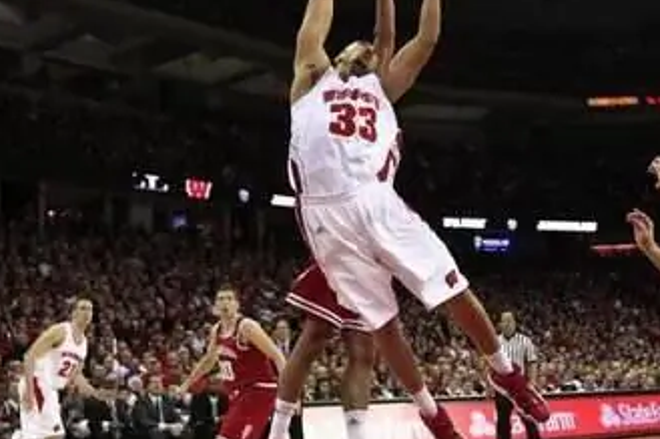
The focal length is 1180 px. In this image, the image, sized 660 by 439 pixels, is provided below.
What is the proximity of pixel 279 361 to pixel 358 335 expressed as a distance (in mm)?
3589

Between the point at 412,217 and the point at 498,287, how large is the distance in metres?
26.1

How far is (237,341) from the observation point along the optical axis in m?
9.86

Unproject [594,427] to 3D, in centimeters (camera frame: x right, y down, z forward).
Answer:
(430, 340, 1894)

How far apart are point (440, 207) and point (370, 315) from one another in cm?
2605

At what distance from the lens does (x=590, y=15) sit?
113 ft

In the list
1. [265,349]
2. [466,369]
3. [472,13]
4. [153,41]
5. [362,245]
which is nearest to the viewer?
[362,245]

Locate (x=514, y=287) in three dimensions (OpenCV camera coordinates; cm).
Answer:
(499, 185, 3169)

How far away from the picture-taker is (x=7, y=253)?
20.7m

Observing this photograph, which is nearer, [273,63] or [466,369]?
[466,369]

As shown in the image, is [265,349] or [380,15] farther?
[265,349]

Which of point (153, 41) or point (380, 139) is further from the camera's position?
point (153, 41)

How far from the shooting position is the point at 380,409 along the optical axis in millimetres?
16067

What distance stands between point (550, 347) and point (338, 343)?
8686 millimetres

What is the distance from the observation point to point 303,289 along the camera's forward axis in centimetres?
613

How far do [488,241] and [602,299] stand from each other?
3812 millimetres

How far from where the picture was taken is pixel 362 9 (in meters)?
30.4

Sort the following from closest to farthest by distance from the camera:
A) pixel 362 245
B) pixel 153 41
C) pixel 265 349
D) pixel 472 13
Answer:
pixel 362 245 → pixel 265 349 → pixel 153 41 → pixel 472 13

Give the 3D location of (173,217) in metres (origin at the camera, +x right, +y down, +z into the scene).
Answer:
(-3.77, -0.05, 29.04)

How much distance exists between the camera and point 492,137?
35.0 meters

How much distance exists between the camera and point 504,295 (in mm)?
30283

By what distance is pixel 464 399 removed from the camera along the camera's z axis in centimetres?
1721

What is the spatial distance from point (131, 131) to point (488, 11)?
1294 cm
